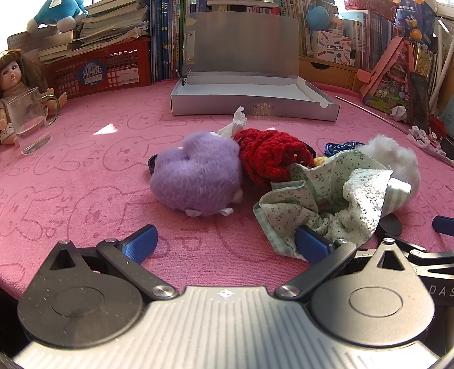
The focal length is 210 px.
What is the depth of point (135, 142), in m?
0.263
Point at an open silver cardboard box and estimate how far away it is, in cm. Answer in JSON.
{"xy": [255, 99], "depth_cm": 32.1}
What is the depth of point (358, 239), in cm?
10.6
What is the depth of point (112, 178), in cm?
20.4
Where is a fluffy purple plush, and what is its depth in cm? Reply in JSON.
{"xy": [196, 176], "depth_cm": 15.7}
